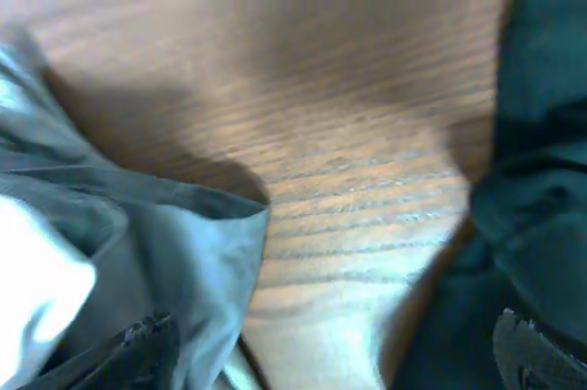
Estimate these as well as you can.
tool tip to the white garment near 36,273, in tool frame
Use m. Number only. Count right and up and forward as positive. -0.091, +0.004, +0.017
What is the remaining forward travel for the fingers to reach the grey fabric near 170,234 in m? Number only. 0.076
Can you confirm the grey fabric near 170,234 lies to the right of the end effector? nope
